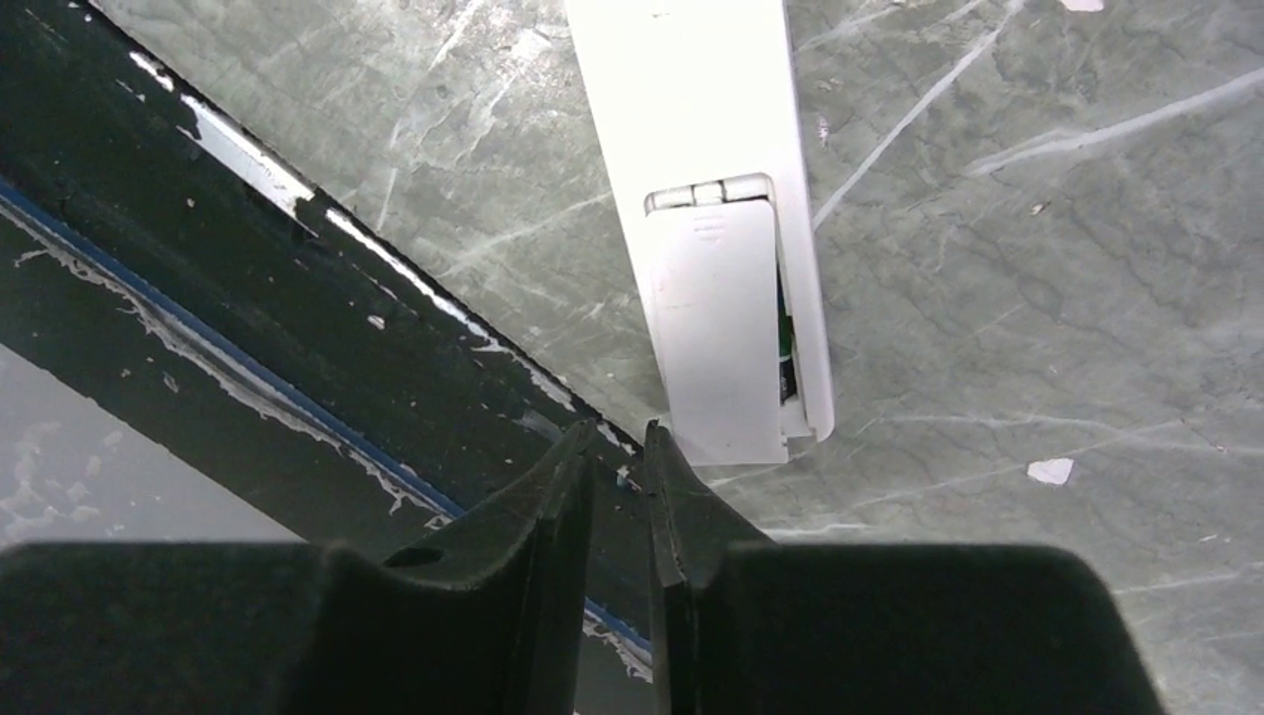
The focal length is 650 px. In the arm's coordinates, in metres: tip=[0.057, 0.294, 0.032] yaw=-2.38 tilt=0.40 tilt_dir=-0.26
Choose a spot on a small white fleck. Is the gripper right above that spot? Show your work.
Small white fleck: at (1051, 472)
Where the gripper would land: (640, 384)
Gap right in the picture: about 0.103 m
Gap up in the picture: about -0.014 m
Picture right, in the arm's axes = (cos(yaw), sin(yaw)) = (cos(-2.38), sin(-2.38)) = (-0.724, -0.690)
Picture up, in the arm's axes = (-sin(yaw), cos(yaw)) = (0.690, -0.724)
Move = gap right * picture right + gap up * picture up = 0.103 * (-0.724, -0.690) + (-0.014) * (0.690, -0.724) = (-0.084, -0.061) m
Target = tip + move = (0.057, 0.294) + (-0.084, -0.061) = (-0.027, 0.233) m
Distance to move = sqrt((-0.084)^2 + (-0.061)^2) = 0.104 m
Lined up (within 0.02 m)? 0.104 >= 0.02, so no
